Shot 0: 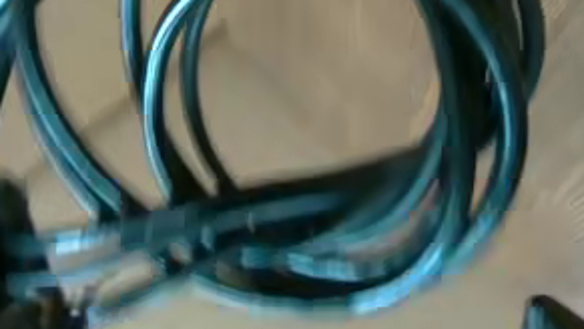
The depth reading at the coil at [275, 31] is 0.92 meters.
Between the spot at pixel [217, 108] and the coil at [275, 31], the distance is 0.25 meters.
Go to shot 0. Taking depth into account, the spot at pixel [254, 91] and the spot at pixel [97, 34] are 0.33 meters apart.
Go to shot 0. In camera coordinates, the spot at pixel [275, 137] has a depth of 1.11 meters.
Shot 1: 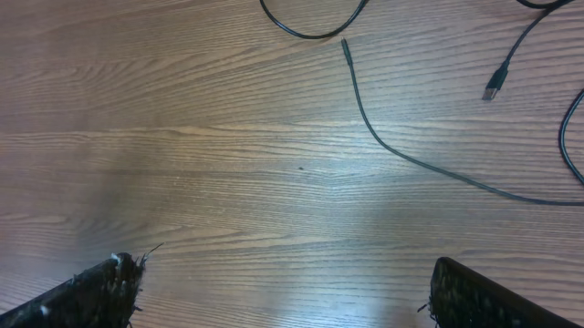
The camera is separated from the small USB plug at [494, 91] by 0.36 meters.
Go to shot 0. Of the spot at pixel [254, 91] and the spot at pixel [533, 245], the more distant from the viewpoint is the spot at pixel [254, 91].
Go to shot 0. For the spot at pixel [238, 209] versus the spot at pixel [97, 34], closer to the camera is the spot at pixel [238, 209].
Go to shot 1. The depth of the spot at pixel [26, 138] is 0.59 meters.
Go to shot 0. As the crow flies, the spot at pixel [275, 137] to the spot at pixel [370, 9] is 0.46 meters.
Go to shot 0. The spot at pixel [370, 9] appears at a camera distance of 0.67 meters.
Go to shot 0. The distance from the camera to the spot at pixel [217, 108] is 1.12 meters.
